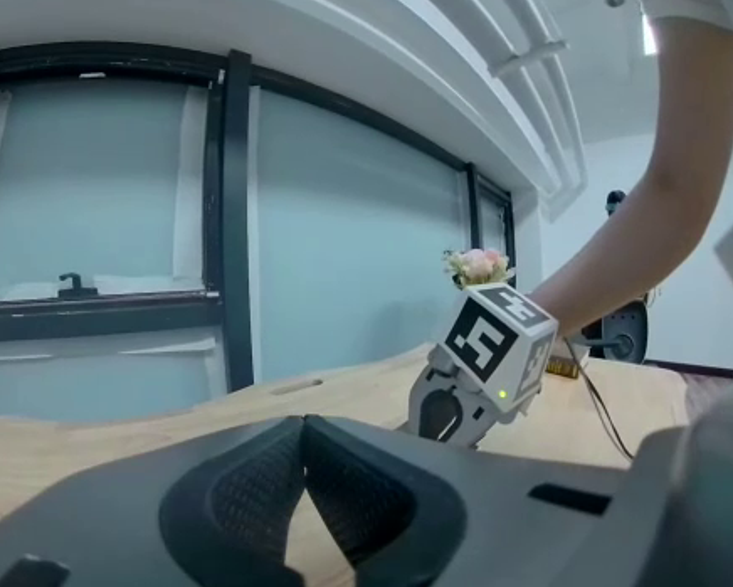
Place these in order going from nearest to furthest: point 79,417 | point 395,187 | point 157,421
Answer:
point 157,421
point 79,417
point 395,187

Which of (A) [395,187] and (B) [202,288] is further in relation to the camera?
(A) [395,187]

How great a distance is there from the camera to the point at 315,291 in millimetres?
988

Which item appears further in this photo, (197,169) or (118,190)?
(197,169)

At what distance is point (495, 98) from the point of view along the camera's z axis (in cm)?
132.2

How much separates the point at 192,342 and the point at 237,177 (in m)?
0.527

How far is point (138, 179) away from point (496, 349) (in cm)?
92.1

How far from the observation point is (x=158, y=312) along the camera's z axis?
1.761ft

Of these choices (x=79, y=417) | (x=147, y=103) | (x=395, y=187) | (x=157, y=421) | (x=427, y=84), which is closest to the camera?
(x=157, y=421)

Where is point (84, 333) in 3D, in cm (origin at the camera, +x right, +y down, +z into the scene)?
(-70.8, 10.4, 39.5)

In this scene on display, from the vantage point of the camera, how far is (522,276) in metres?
2.531

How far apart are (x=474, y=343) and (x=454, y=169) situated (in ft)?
6.359

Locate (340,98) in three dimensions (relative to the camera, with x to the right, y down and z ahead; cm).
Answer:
(-7.8, -89.2, 100.1)

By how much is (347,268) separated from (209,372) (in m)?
0.692

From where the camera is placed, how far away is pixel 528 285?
2.494m

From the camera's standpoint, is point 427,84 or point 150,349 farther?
point 427,84

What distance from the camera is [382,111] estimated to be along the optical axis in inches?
45.95

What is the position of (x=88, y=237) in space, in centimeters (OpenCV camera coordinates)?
(-75.8, -16.8, 43.4)

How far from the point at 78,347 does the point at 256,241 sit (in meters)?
0.652

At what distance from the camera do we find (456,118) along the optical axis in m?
1.231

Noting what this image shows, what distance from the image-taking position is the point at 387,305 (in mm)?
1295

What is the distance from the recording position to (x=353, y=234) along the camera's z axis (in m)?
1.124

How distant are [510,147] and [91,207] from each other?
8.331ft
